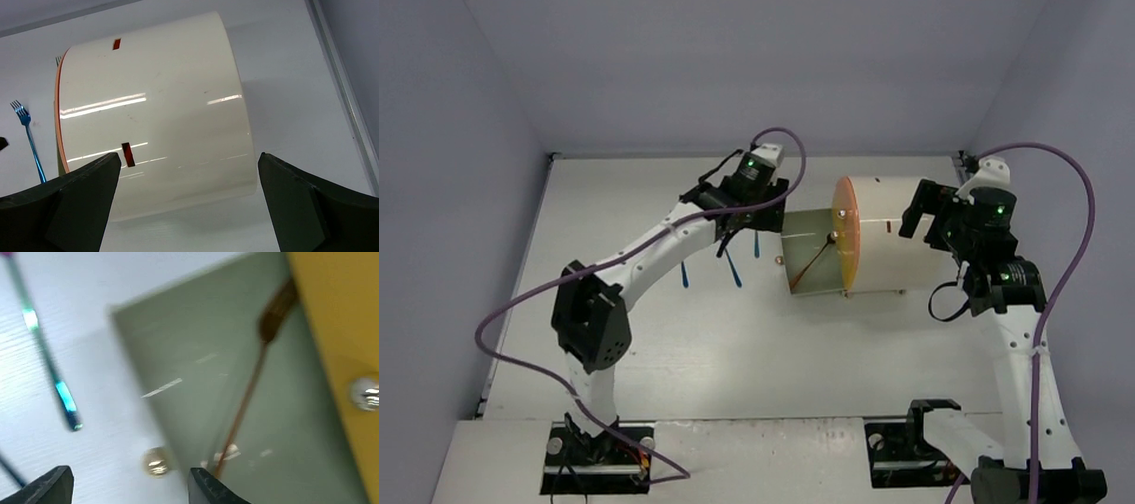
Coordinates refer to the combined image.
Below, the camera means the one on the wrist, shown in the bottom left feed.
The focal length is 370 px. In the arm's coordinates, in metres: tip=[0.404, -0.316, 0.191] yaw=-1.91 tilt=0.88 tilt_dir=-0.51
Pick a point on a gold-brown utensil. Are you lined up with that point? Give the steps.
Gold-brown utensil: pixel (245, 402)
Going straight down, the gripper lands at: (98, 448)
Gap right in the picture ≈ 0.132 m
Gap up in the picture ≈ 0.040 m
Picture right, in the arm's axes = (cos(yaw), sin(yaw)) = (cos(-1.91), sin(-1.91)) = (-0.333, -0.943)
Picture up, in the arm's axes = (-sin(yaw), cos(yaw)) = (0.943, -0.333)
Move = gap right × picture right + gap up × picture up = 0.132 × (-0.333, -0.943) + 0.040 × (0.943, -0.333) = (-0.006, -0.138) m
Target = tip + move = (0.404, -0.316) + (-0.006, -0.138) = (0.398, -0.454) m
Distance to move = √((-0.006)² + (-0.138)²) = 0.138 m
Lined up (within 0.02 m)? 0.138 ≥ 0.02, so no
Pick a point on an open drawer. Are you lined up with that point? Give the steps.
Open drawer: pixel (316, 455)
Going straight down, the gripper lands at: (98, 448)
Gap right in the picture ≈ 0.204 m
Gap up in the picture ≈ -0.010 m
Picture right, in the arm's axes = (cos(yaw), sin(yaw)) = (cos(-1.91), sin(-1.91)) = (-0.333, -0.943)
Picture up, in the arm's axes = (-sin(yaw), cos(yaw)) = (0.943, -0.333)
Move = gap right × picture right + gap up × picture up = 0.204 × (-0.333, -0.943) + (-0.010) × (0.943, -0.333) = (-0.077, -0.189) m
Target = tip + move = (0.404, -0.316) + (-0.077, -0.189) = (0.327, -0.505) m
Distance to move = √((-0.077)² + (-0.189)²) = 0.204 m
Lined up (within 0.02 m)? 0.204 ≥ 0.02, so no
